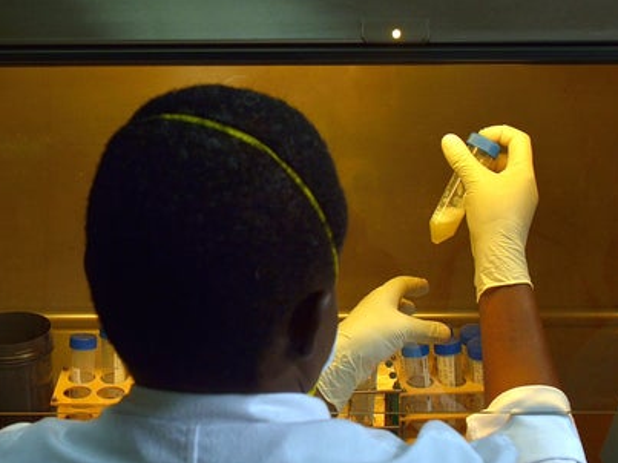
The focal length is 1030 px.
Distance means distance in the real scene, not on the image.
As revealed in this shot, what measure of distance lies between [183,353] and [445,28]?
0.62 meters

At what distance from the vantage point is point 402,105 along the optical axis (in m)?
1.57

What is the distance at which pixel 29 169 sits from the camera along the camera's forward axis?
1670 millimetres

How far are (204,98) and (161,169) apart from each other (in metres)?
0.07

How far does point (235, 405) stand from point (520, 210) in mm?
680

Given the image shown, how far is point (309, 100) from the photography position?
1.55 metres

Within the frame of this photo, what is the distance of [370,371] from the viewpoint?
4.61 feet

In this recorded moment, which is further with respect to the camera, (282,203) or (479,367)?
(479,367)

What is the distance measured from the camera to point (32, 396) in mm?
1562

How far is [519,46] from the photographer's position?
4.03 ft

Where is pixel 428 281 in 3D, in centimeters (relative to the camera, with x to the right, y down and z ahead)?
(19, 8, 159)

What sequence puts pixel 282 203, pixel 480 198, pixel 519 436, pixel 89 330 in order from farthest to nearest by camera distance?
1. pixel 89 330
2. pixel 480 198
3. pixel 519 436
4. pixel 282 203

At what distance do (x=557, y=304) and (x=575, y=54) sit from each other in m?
0.55

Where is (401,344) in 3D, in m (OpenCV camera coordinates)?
(0.13, 0.15, 1.40)

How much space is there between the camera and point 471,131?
1531mm

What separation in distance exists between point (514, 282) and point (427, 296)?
1.06 feet

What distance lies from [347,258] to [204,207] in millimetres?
934

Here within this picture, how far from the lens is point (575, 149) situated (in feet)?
5.33

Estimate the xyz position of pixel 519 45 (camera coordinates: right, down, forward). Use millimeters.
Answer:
(251, -223, 1228)

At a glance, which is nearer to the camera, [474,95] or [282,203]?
[282,203]

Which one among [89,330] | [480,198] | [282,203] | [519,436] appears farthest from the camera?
[89,330]

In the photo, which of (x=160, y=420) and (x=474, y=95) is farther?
(x=474, y=95)

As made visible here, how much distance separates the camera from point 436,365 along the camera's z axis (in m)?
1.49
